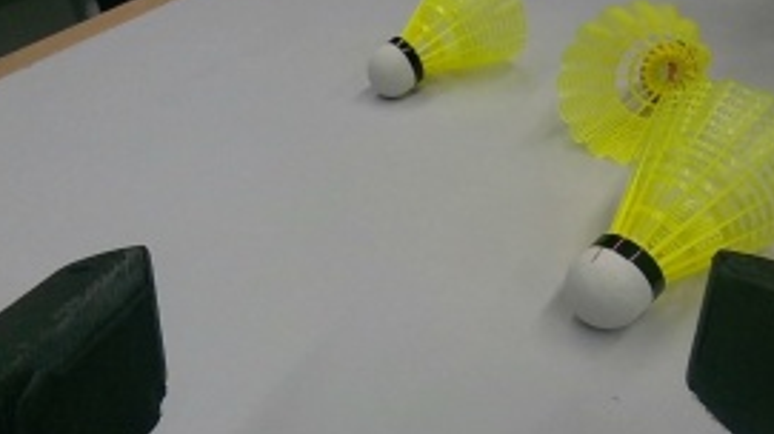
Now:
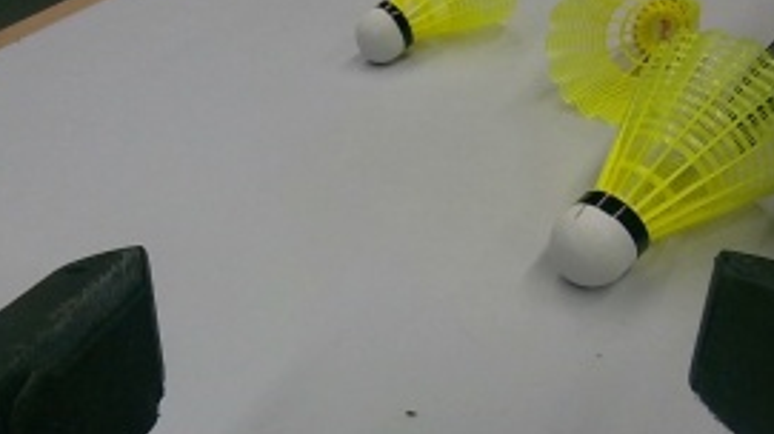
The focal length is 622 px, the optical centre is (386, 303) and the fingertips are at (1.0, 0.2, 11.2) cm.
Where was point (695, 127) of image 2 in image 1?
[710, 173]
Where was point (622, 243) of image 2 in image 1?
[638, 286]
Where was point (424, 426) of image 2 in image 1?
out of view
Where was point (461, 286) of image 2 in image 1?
[475, 325]
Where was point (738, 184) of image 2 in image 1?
[752, 230]
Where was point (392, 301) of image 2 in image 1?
[406, 337]
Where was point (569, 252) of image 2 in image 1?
[585, 294]
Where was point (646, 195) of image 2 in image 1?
[662, 239]
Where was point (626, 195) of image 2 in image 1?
[642, 238]
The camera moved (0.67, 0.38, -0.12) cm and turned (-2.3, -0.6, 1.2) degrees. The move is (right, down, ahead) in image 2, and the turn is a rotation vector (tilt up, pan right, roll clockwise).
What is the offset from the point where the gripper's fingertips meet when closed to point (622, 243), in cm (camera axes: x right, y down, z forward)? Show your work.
Same point in image 1: (638, 286)
Lens distortion: small
With the camera's turn undone = (638, 286) rotated by (2.3, 0.6, -1.2) degrees = (645, 255)
Disparity in x = 645 - 622 = 23 px
Pixels from centre = 645 - 386 = 259 px
Depth = (focal length * move right - pixels from centre * move ahead) / disparity = (622 * 0.67 - 259 * (-0.12)) / 23 = (416.74 - (-31.08)) / 23 = 447.82 / 23 = 19.5 cm
Right of the camera = (x - centre x) * depth / focal length = (622 - 386) * 19.5 / 622 = 7.4 cm
Down from the camera = (y - centre y) * depth / focal length = (243 - 303) * 19.5 / 622 = -1.9 cm
From the fingertips = (right, down, depth) - fingertips = (7.4, -1.9, 19.5) - (1.0, 0.2, 11.2) = (6.4, -2.1, 8.3) cm
If I closed now, would that point be between the fingertips? no
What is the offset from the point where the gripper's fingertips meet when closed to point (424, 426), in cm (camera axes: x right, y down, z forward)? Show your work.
Same point in image 1: out of view, so can't triangulate
Estimated depth: about 17.5 cm
Right of the camera = (x - centre x) * depth / focal length = (424 - 386) * 17.5 / 622 = 1.1 cm
Down from the camera = (y - centre y) * depth / focal length = (426 - 303) * 17.5 / 622 = 3.5 cm
From the fingertips = (right, down, depth) - fingertips = (1.1, 3.5, 17.5) - (1.0, 0.2, 11.2) = (0.1, 3.3, 6.3) cm
If I closed now, would that point be between the fingertips? no
